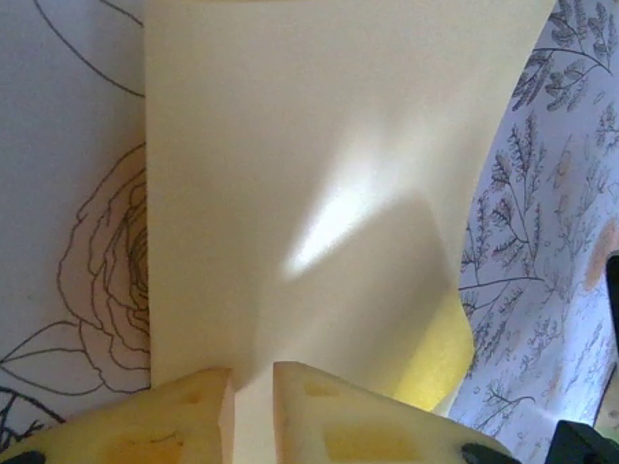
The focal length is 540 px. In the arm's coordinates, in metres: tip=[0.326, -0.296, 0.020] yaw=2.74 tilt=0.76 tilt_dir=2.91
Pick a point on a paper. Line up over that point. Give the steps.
Paper: at (324, 110)
Where the gripper would land: (246, 386)
Gap right in the image ≈ 0.014 m
Gap up in the image ≈ 0.048 m
Image right, in the arm's axes = (cos(yaw), sin(yaw)) = (cos(2.74), sin(2.74)) = (-0.920, 0.391)
Image up, in the arm's axes = (-sin(yaw), cos(yaw)) = (-0.391, -0.920)
Move = gap right × image right + gap up × image up = 0.014 × (-0.920, 0.391) + 0.048 × (-0.391, -0.920) = (-0.032, -0.039) m
New position = tip + move = (0.326, -0.296) + (-0.032, -0.039) = (0.294, -0.335) m
Distance to move = √((-0.032)² + (-0.039)²) = 0.050 m
Lined up already (within 0.02 m)? 0.050 ≥ 0.02, so no
